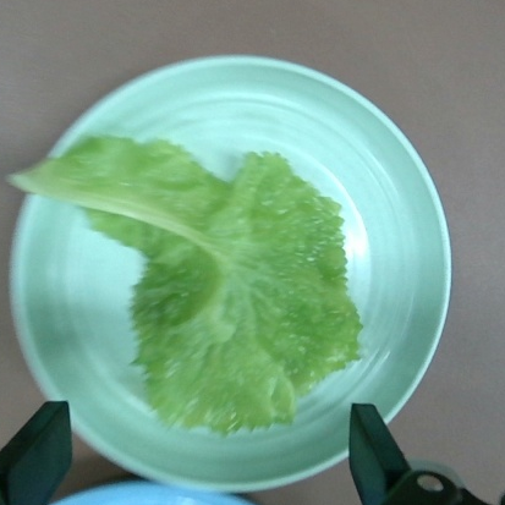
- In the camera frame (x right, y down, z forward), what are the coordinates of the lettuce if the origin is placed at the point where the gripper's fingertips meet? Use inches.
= (0.5, -1.3, 2.0)
